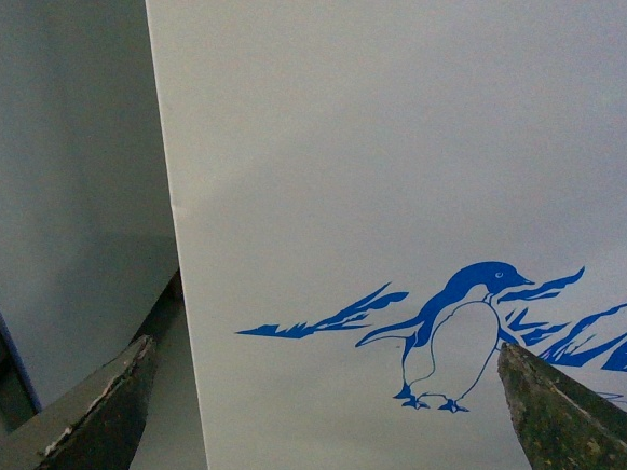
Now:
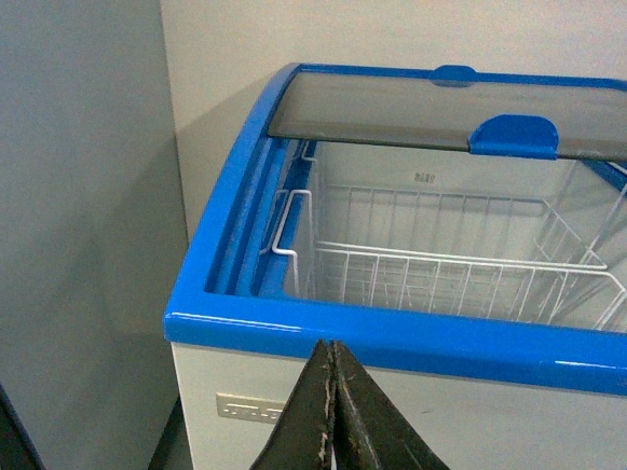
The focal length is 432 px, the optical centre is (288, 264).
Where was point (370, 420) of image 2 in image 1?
on the gripper
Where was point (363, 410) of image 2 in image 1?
on the gripper
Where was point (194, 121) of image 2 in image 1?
hidden
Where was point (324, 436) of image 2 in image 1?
on the gripper
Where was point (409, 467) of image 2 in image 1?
on the gripper
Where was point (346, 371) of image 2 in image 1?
on the gripper
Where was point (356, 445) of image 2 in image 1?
on the gripper
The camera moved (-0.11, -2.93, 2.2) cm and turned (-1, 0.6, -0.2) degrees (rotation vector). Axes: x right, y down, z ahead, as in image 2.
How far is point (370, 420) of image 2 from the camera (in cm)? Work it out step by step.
Match in image 1: it moves with the camera, so can't triangulate
Estimated depth ~ 7.3 cm
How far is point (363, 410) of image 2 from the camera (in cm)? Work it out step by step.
Match in image 1: it moves with the camera, so can't triangulate
Estimated depth ~ 7.5 cm
